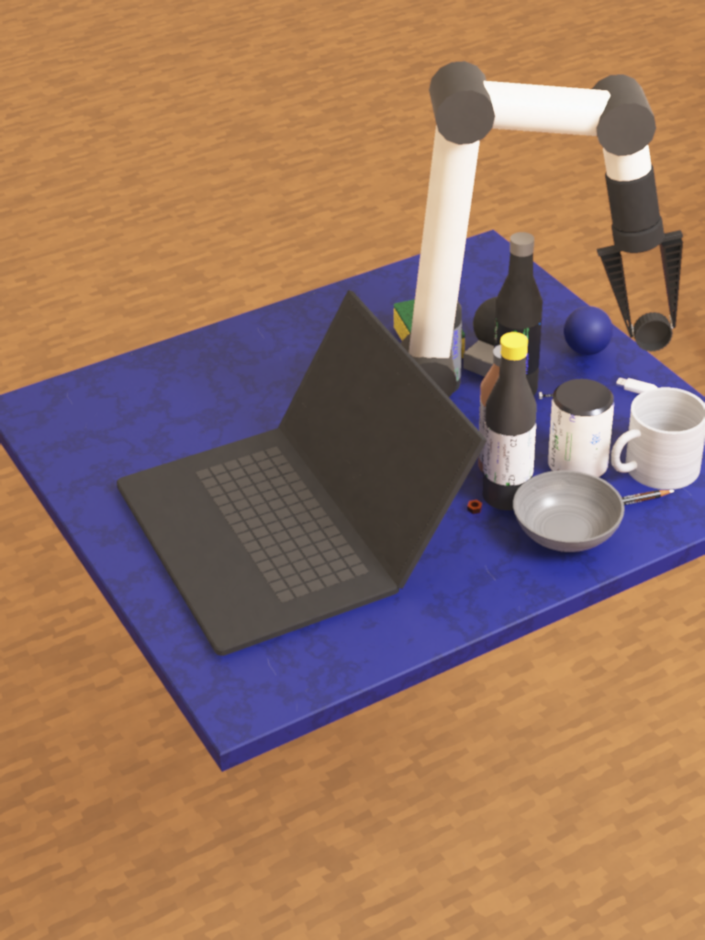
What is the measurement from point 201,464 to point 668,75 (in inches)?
127.53

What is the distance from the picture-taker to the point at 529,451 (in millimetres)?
1964

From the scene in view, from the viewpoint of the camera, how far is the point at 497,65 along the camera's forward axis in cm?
496.1

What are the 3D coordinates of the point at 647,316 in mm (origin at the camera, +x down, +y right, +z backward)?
(-189, 364, -2035)

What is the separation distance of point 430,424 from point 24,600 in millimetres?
1545

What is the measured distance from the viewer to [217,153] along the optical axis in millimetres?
4581

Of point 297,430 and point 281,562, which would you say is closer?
point 281,562

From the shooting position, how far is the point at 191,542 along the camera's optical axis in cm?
196.1

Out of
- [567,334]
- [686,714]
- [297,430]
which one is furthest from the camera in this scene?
[686,714]

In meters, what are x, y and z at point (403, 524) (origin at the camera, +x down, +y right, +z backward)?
(0.063, 0.059, -1.901)

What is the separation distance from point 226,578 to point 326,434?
24.3 centimetres

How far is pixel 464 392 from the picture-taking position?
219.8cm

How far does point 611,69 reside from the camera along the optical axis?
492.5cm

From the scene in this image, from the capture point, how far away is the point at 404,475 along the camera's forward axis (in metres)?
1.91

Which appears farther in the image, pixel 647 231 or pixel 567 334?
pixel 567 334

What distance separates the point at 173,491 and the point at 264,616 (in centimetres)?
25.2

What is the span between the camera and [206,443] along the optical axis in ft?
6.97
